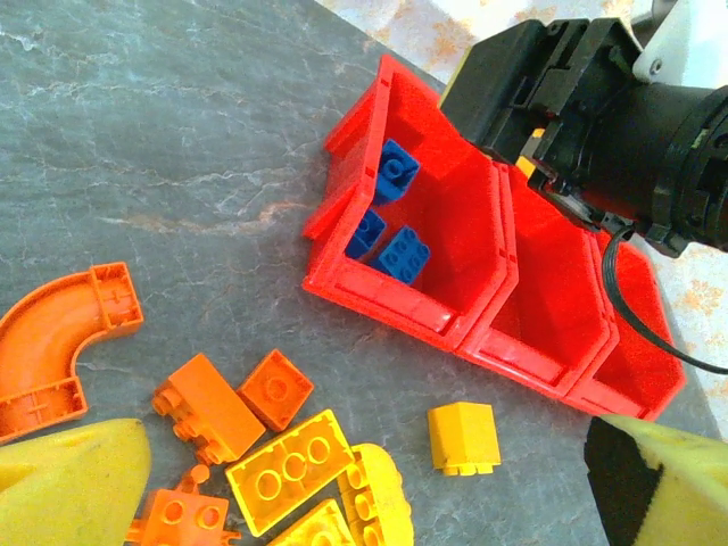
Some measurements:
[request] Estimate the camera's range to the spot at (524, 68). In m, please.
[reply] 0.202 m
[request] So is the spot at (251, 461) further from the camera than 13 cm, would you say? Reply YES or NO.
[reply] YES
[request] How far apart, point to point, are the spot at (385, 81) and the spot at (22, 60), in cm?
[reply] 21.5 cm
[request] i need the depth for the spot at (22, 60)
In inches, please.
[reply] 9.7 in
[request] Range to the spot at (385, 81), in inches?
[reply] 12.2 in
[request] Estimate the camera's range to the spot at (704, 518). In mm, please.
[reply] 61 mm
